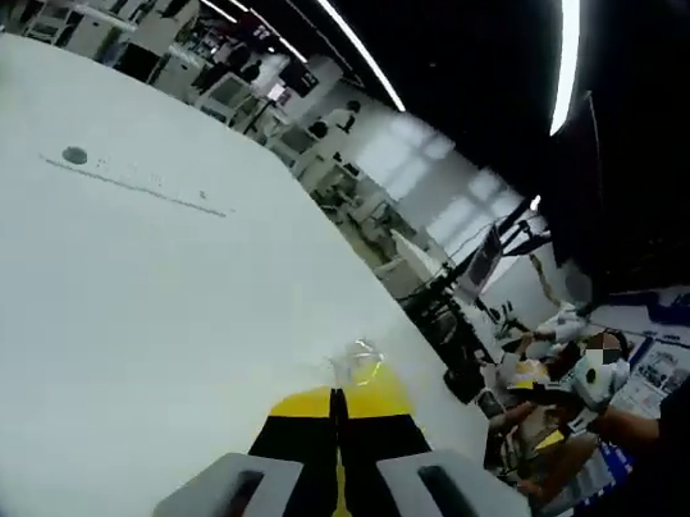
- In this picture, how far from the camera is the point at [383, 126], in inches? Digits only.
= 206.3
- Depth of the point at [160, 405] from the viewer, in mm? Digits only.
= 130
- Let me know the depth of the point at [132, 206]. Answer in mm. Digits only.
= 232
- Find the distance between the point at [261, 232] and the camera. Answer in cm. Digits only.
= 43.4
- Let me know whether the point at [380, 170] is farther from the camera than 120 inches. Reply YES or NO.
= YES
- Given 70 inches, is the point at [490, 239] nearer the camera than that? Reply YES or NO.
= YES
